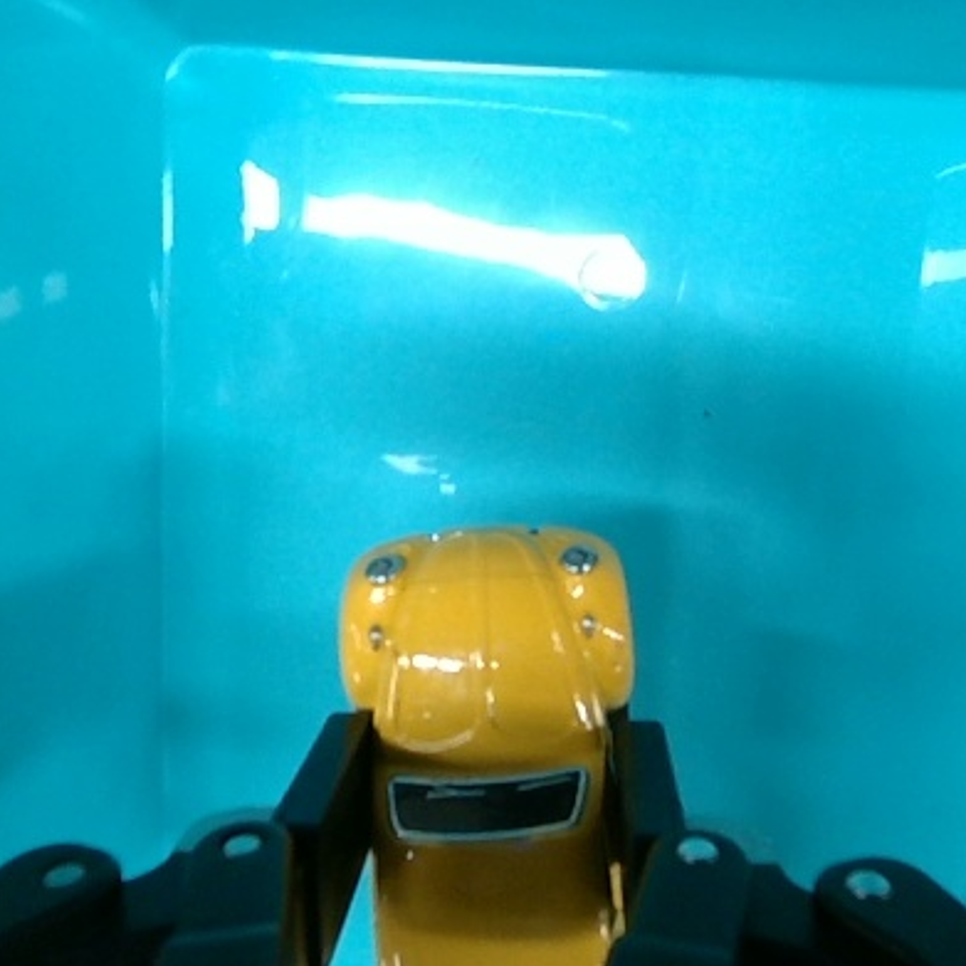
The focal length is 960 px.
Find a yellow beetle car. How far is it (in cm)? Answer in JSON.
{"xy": [487, 638], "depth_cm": 14.8}
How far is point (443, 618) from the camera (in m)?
0.150
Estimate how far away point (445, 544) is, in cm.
16.3
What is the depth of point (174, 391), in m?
0.239
